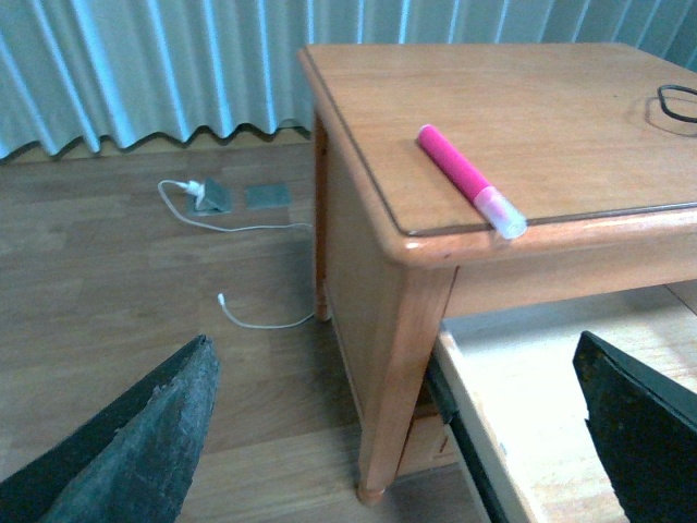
Input: Along the gripper's forward direction, how far do the fingertips have left to the pink marker at (468, 178)?
Output: Approximately 206 mm
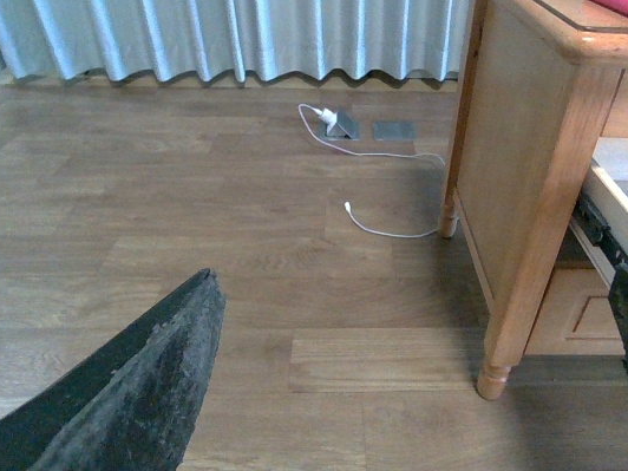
Input: Along the gripper's forward direction, how far do the fingertips have left to the table leg at (524, 259)?
Output: Approximately 311 mm
